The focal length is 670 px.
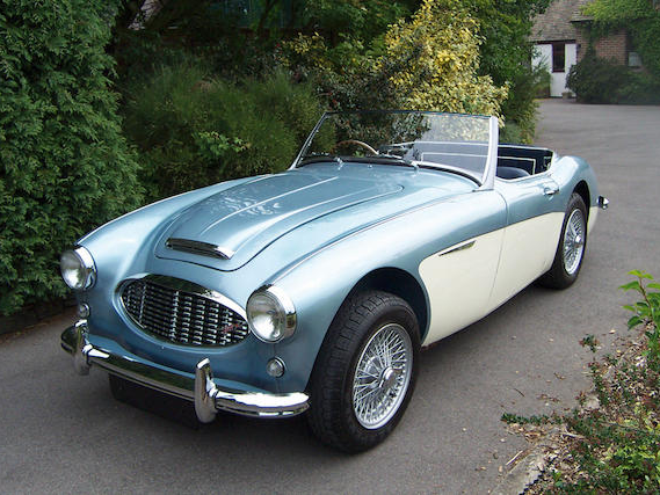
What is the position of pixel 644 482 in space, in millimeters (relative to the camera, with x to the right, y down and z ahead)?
(1258, 942, 2665)

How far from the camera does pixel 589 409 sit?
3442mm

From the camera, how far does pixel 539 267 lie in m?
4.72

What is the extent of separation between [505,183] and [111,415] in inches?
109

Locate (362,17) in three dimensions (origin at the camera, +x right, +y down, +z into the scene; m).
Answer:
(0.43, -3.05, 8.85)

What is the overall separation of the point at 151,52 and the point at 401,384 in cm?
639

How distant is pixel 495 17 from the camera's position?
11.9m

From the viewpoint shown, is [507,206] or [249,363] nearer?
[249,363]

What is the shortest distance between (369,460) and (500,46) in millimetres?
10543

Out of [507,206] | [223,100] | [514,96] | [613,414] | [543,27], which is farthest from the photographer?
[543,27]

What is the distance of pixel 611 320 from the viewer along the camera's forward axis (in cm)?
478

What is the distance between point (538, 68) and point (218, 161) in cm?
1184

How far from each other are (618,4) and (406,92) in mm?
25450

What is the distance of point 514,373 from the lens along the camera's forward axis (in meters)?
4.03

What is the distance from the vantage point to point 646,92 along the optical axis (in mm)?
26879

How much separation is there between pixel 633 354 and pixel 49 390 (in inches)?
140

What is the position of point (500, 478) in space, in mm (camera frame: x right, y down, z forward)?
(762, 1032, 2978)

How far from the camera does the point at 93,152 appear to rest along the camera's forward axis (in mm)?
4822

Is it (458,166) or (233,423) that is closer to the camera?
(233,423)

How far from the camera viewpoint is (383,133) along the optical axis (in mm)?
4664

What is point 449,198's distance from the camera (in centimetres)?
385

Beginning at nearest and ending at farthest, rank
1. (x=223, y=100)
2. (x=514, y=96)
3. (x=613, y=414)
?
1. (x=613, y=414)
2. (x=223, y=100)
3. (x=514, y=96)

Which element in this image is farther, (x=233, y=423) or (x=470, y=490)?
(x=233, y=423)
